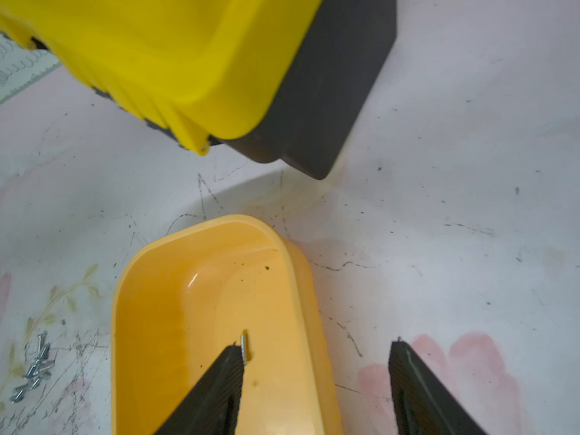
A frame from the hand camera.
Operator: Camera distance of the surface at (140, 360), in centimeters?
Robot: It's roughly 23 centimeters from the lens.
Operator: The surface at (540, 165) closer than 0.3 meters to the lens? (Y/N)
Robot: Y.
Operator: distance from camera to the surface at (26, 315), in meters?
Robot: The camera is 0.39 meters from the surface at (26, 315).
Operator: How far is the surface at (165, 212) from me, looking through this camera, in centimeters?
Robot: The depth is 31 centimeters.
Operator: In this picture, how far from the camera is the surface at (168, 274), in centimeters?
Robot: It's 25 centimeters away.
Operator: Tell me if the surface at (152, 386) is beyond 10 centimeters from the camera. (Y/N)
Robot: Y.
